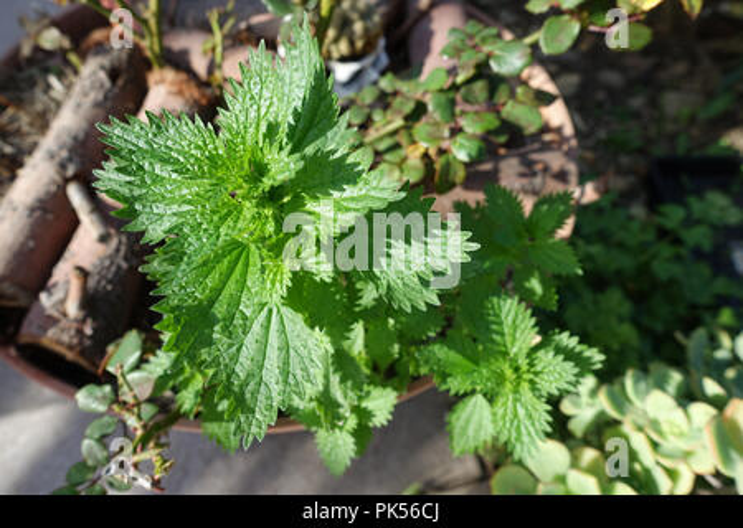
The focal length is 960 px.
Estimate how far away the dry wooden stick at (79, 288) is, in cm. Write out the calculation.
Endpoints: (115, 203), (62, 357)
Real size: about 7.3 cm
Size in the image = sqrt((115 - 62)^2 + (357 - 203)^2) = 163 px
Depth = focal length * real size / size in the image = 960 * 7.3 / 163 = 43.0 cm
